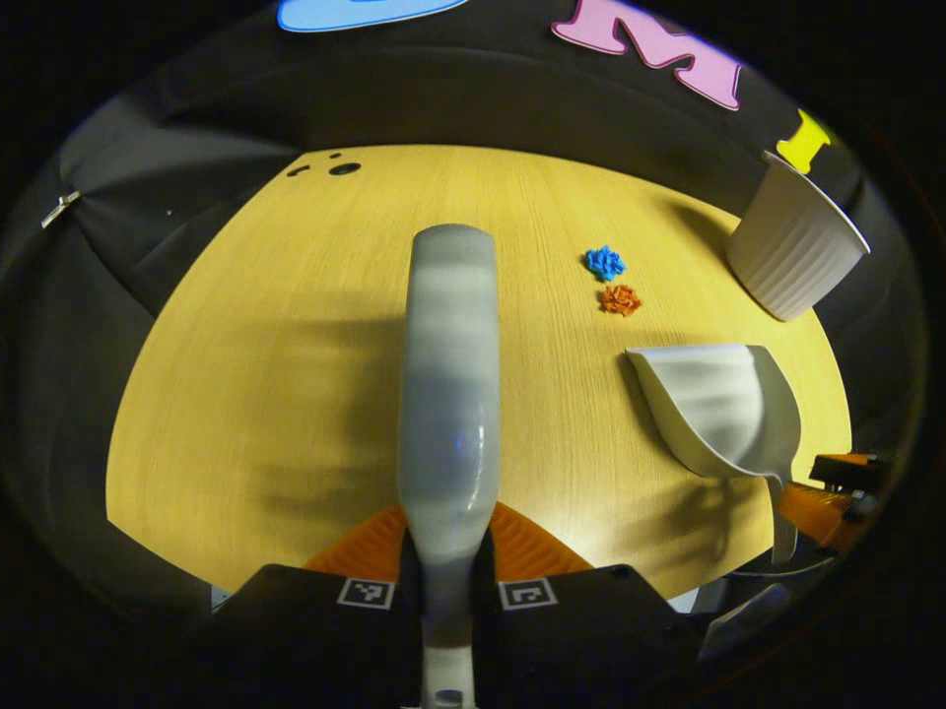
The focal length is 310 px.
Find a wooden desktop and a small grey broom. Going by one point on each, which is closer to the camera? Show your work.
Wooden desktop: at (262, 354), depth ~ 23.7 cm
Small grey broom: at (449, 374), depth ~ 10.8 cm
Compare the depths: 10.8 < 23.7
Answer: small grey broom
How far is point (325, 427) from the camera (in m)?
0.209
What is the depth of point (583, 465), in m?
0.199
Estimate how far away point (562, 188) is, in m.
0.393
